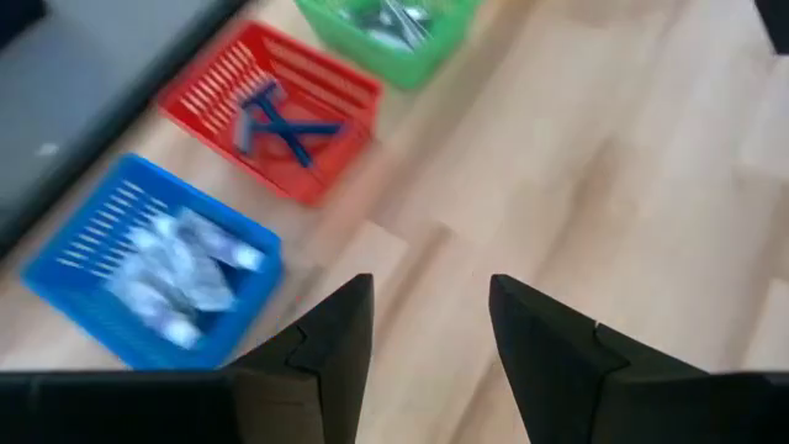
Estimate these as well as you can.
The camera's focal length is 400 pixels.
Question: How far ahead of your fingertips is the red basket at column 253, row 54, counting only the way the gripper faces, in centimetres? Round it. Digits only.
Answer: 29

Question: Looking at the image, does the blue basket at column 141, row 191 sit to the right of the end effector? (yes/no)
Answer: no

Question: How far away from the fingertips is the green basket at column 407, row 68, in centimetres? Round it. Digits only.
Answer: 26

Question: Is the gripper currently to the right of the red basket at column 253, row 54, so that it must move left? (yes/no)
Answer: yes

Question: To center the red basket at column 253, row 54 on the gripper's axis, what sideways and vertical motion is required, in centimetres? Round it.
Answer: left: 14, then up: 8

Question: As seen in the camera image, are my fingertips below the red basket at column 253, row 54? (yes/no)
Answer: yes

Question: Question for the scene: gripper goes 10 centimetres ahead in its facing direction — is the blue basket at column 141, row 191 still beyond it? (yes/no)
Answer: yes

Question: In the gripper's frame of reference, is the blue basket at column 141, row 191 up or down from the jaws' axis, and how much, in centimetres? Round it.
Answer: down: 3

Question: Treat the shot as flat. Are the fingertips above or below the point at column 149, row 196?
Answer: below

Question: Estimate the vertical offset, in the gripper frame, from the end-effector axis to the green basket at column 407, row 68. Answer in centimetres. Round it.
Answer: up: 6

